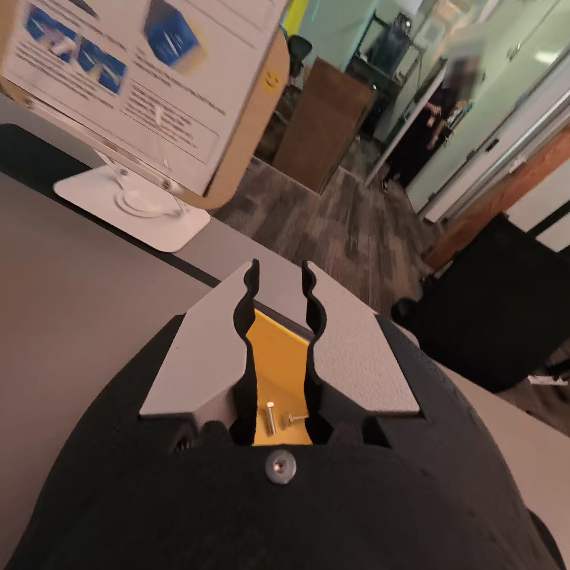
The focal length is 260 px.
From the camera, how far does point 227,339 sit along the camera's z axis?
8.3 centimetres

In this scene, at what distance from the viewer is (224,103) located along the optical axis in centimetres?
32.3

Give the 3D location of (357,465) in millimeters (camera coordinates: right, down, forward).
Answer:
(14, 35, 50)

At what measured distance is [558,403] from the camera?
7.116 ft

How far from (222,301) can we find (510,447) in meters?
0.78

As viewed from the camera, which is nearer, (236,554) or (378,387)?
(236,554)

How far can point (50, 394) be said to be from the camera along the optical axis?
27.1 cm

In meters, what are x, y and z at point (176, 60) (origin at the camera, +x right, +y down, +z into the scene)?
(-0.129, -0.268, 0.311)

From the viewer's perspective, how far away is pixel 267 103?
0.32 m

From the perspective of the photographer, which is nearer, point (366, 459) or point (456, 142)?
point (366, 459)

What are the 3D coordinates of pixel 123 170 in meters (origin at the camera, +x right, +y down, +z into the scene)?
(-0.310, -0.220, 0.499)

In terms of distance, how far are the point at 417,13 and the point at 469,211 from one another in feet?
14.85

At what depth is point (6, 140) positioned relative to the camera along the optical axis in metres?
0.46

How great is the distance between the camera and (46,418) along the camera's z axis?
0.26 meters

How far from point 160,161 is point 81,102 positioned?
117 millimetres

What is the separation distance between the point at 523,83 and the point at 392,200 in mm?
1752

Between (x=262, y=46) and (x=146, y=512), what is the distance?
1.323ft

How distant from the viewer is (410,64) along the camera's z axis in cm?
489.1

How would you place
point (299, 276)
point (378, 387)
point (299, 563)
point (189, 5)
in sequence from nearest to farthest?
point (299, 563) → point (378, 387) → point (189, 5) → point (299, 276)

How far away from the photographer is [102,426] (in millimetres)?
60

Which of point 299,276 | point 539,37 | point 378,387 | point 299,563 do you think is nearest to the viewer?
point 299,563

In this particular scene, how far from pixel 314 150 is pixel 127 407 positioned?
9.122ft

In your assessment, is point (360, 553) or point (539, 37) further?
point (539, 37)
